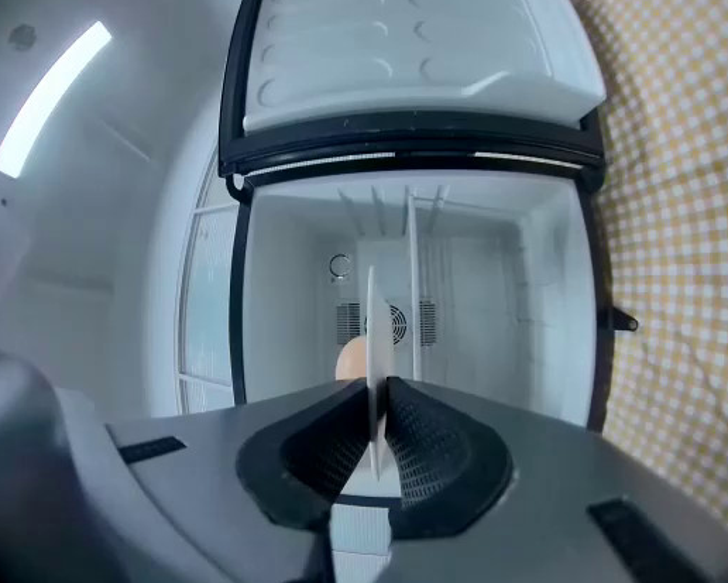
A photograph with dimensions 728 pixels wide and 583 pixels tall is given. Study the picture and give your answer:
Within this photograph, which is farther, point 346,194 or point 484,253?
point 484,253

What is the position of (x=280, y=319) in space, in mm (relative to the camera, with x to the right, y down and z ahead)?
(-119, 41, 295)

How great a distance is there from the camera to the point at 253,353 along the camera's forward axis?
0.795 ft

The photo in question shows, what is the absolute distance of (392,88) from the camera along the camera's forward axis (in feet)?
0.50

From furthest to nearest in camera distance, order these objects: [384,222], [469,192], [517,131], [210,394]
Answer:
[210,394], [384,222], [469,192], [517,131]

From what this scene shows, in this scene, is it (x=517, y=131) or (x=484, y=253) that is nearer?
(x=517, y=131)

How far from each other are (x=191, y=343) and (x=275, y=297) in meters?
1.33

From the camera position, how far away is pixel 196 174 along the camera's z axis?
4.229 ft

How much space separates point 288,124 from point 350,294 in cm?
31.1

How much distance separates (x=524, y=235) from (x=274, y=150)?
15.44 inches

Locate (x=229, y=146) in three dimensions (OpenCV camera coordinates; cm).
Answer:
(-15.2, -15.7, 18.6)

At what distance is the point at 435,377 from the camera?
0.39 metres

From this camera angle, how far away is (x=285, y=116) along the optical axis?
0.17 metres

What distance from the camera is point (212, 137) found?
4.350 feet

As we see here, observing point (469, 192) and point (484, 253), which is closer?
point (469, 192)

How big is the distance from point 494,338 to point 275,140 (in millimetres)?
466

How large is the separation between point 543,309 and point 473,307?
0.445ft

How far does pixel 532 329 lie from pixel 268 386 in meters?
0.41

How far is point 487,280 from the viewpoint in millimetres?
382

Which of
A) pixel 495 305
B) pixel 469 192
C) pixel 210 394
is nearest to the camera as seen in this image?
pixel 469 192

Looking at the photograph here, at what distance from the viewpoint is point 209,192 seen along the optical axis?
1.26 meters

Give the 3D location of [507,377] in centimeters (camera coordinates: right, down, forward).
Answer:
(27.6, 17.3, 35.3)

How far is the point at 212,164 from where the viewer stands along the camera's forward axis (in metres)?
1.29
